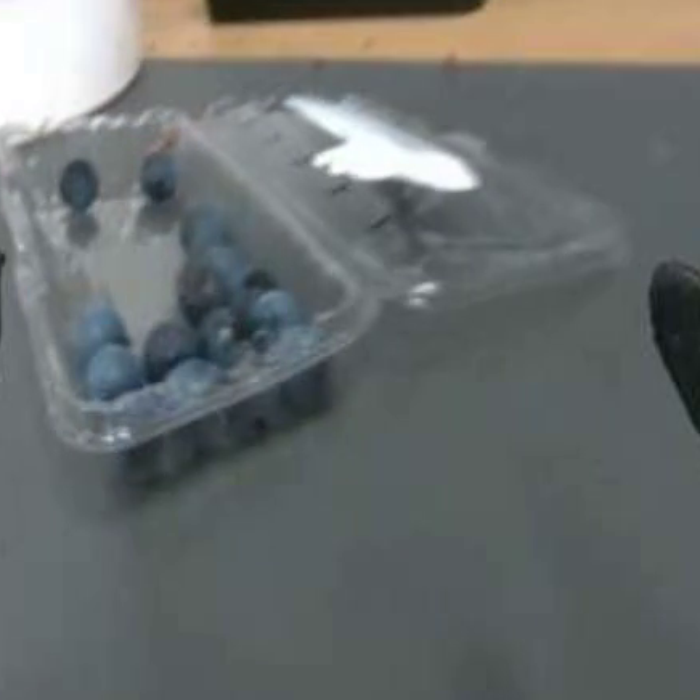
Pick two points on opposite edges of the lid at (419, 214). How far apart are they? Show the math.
True span: about 17.5 cm
Endpoints: (208, 141), (585, 272)
Span in the image = sqrt((585 - 208)^2 + (272 - 141)^2) = 399 px
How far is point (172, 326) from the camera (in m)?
0.27
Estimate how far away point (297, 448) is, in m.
0.25
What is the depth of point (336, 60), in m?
0.53
